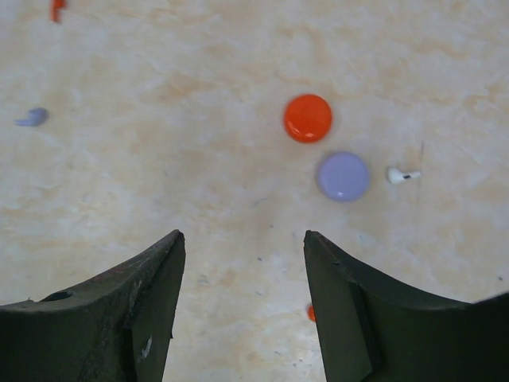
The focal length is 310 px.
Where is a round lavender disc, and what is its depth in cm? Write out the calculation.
Location: (343, 174)
Edge pixels: (316, 177), (369, 177)
Span in the image = 369 - 316 = 53 px
Real span ≈ 5.0 cm
Distance from the camera = focal length · real span / span in the image = 310 · 5.0 / 53 = 29.2 cm
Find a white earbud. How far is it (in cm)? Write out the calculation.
Location: (396, 177)
Edge pixels: (387, 176), (420, 176)
Span in the image = 420 - 387 = 33 px
Real span ≈ 3.4 cm
Distance from the camera = focal length · real span / span in the image = 310 · 3.4 / 33 = 31.9 cm
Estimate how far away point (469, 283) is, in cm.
30.4
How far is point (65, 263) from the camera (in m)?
0.33
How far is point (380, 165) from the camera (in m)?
0.32
